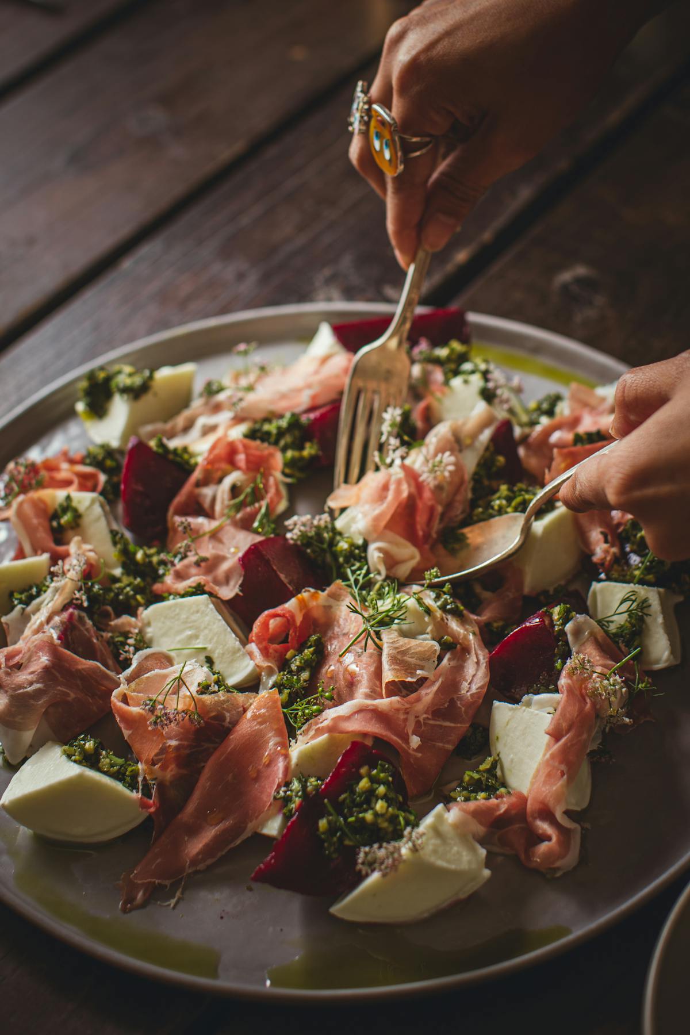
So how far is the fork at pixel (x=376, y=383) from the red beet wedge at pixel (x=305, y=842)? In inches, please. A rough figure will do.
around 8 inches
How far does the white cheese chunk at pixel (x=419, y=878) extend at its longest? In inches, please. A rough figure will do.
around 2 inches
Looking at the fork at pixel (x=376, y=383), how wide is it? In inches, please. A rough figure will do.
around 1 inch
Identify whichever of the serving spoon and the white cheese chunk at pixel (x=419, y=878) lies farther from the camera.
the serving spoon
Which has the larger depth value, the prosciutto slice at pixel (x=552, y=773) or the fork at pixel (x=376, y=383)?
the fork
